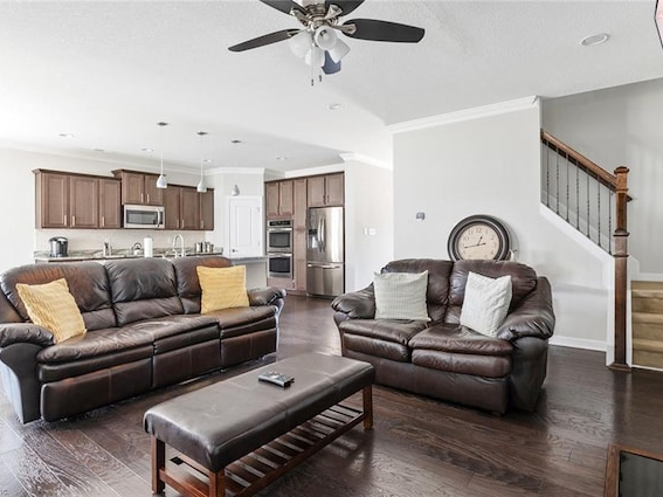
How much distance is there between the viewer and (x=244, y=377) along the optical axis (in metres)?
2.17

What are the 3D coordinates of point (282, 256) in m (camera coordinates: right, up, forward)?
(-1.04, -0.17, 8.14)

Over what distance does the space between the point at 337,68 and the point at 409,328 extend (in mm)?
2014

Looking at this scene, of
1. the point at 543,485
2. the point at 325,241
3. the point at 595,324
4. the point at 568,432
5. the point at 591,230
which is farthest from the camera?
the point at 325,241

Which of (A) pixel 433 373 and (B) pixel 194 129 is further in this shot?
(B) pixel 194 129

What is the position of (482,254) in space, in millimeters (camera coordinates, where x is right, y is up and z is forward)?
(1817, -70, 4503)

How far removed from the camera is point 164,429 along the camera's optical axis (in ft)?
5.61

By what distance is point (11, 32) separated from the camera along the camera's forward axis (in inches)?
111

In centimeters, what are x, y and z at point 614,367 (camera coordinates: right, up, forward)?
(254, -107, 333)

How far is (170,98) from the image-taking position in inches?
164

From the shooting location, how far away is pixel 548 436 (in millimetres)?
2206

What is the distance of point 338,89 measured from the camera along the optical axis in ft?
12.9

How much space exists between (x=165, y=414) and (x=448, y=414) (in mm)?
1773

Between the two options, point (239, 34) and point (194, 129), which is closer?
point (239, 34)

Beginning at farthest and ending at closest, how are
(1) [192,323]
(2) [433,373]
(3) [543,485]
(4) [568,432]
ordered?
(1) [192,323] → (2) [433,373] → (4) [568,432] → (3) [543,485]

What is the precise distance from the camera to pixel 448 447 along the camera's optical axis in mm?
2122

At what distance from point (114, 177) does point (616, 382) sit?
25.6 ft

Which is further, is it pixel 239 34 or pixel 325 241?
pixel 325 241

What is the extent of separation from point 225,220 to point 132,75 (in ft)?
15.6

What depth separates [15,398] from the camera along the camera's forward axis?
2484 mm

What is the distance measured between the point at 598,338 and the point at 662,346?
2.00 ft

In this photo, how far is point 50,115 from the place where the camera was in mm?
4700

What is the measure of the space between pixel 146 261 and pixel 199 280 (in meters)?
0.53
